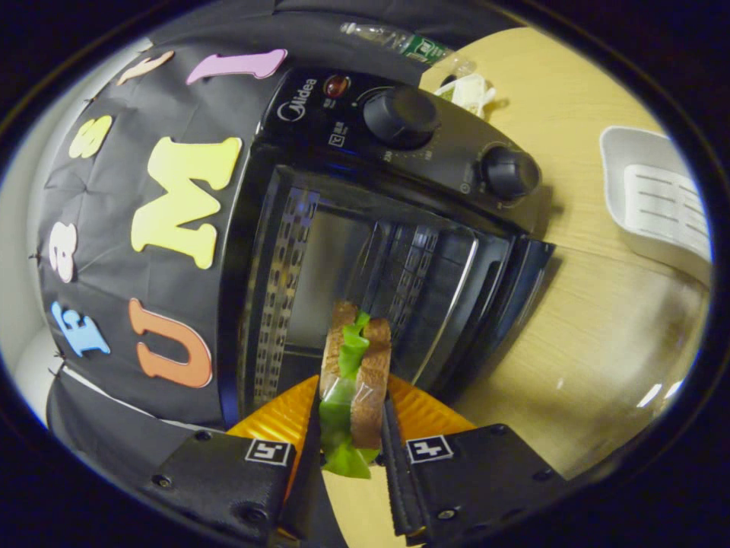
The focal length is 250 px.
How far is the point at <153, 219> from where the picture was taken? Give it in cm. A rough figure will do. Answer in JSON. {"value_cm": 42}
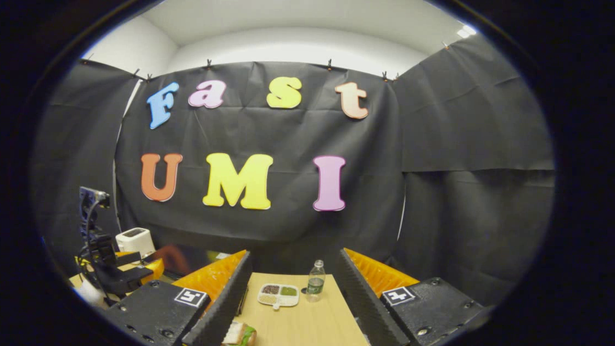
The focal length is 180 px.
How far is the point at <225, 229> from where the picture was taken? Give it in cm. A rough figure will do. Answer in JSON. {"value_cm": 76}
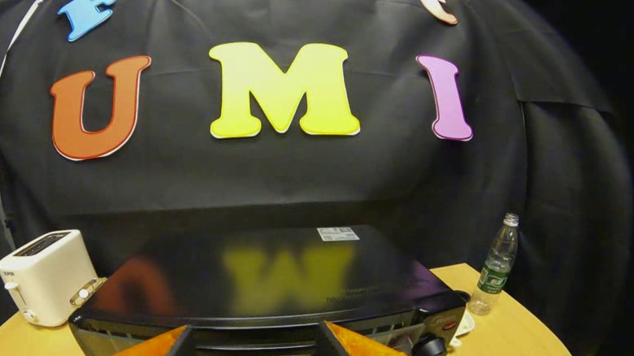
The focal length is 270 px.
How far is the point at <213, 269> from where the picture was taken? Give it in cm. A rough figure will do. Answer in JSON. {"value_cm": 20}
